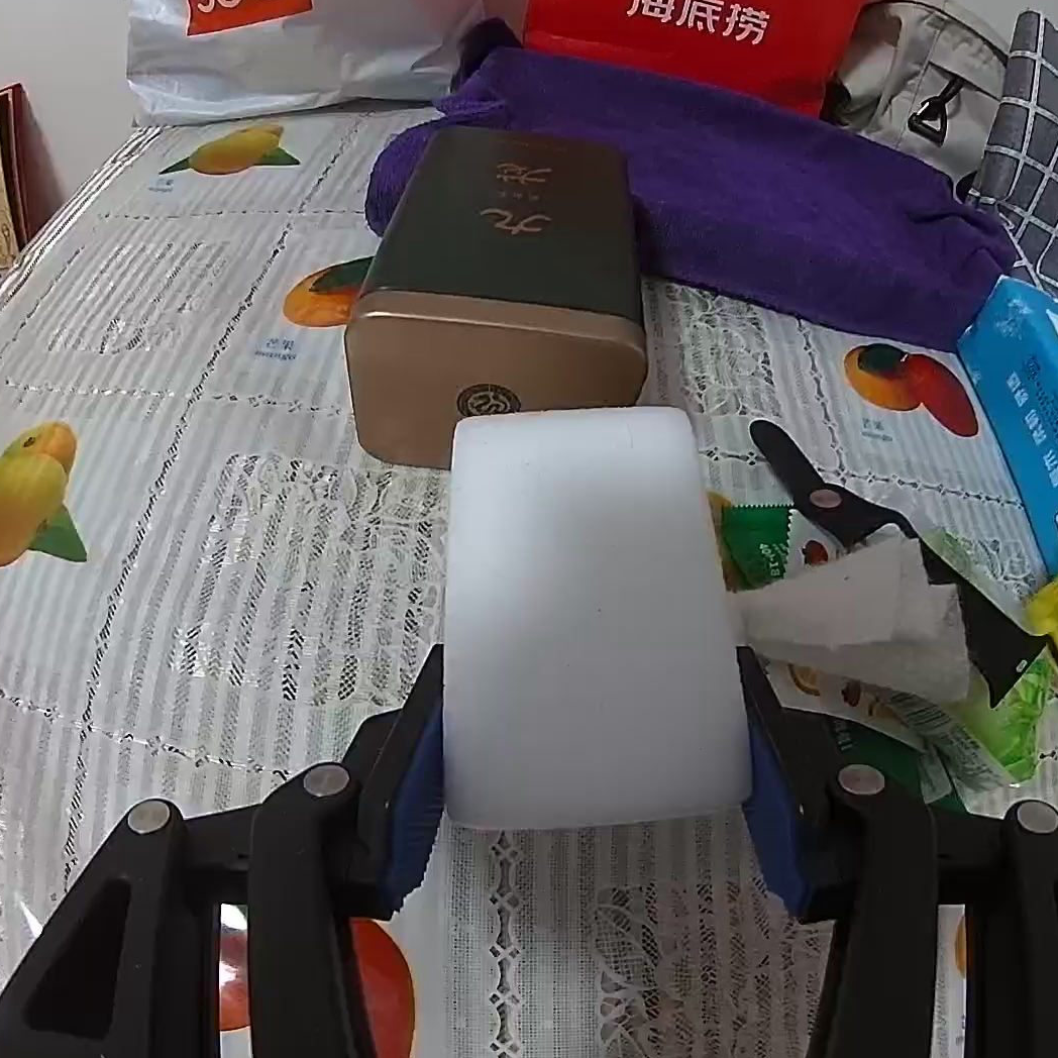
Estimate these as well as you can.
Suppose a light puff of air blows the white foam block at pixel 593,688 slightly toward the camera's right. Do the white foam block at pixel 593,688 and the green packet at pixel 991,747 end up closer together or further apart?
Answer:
closer together
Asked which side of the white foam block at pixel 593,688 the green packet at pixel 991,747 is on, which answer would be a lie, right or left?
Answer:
left
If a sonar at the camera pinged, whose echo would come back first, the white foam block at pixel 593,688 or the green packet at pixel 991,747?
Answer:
the white foam block
